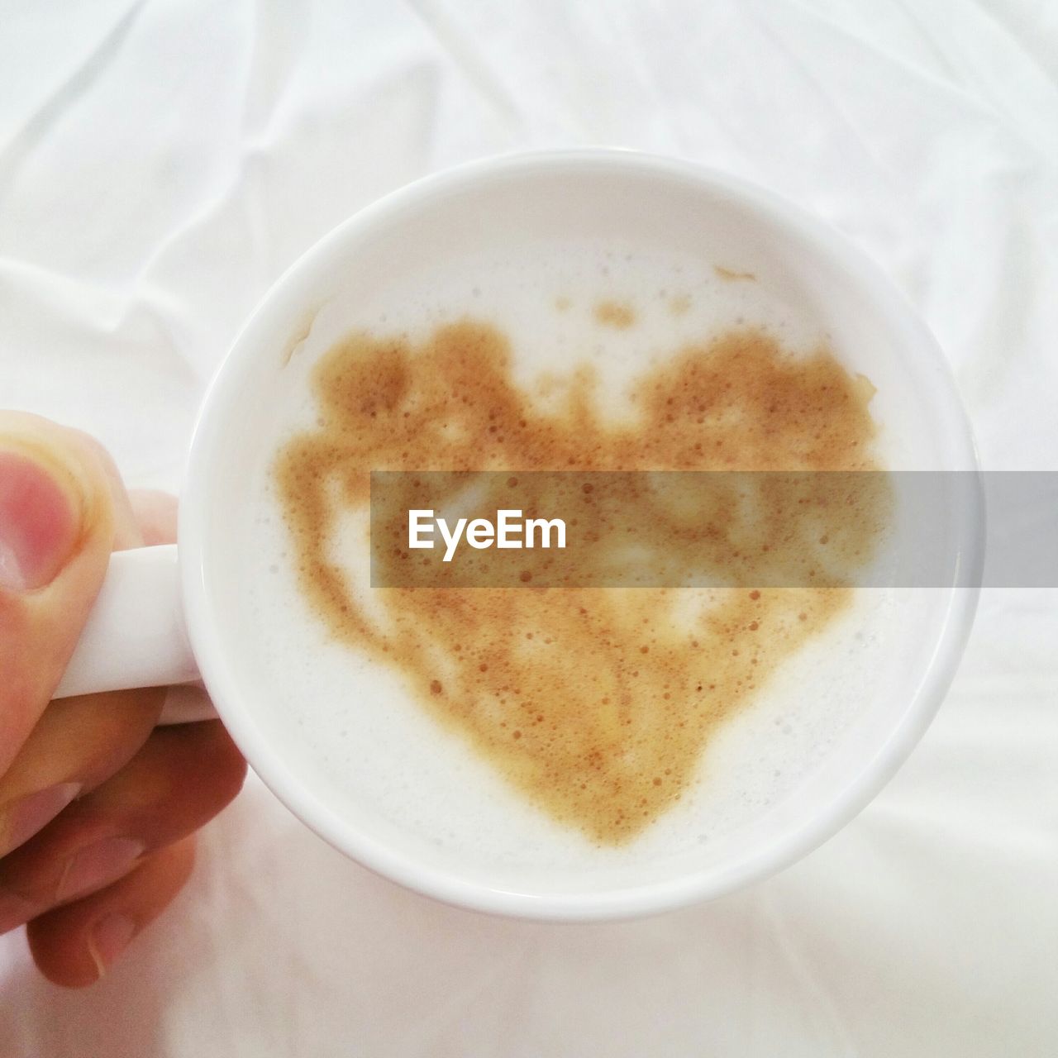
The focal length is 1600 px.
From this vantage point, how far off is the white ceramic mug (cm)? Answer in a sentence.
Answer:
The white ceramic mug appears at a camera distance of 17.6 cm.
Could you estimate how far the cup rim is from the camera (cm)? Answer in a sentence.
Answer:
Measured from the camera, the cup rim is 16.4 cm away.
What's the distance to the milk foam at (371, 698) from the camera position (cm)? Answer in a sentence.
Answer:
Seen from the camera, the milk foam at (371, 698) lies at a depth of 17.6 cm.
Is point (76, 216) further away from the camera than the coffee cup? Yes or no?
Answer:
yes
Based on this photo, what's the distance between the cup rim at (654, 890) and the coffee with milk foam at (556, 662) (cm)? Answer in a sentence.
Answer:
Between the cup rim at (654, 890) and the coffee with milk foam at (556, 662), the distance is 2.7 cm.
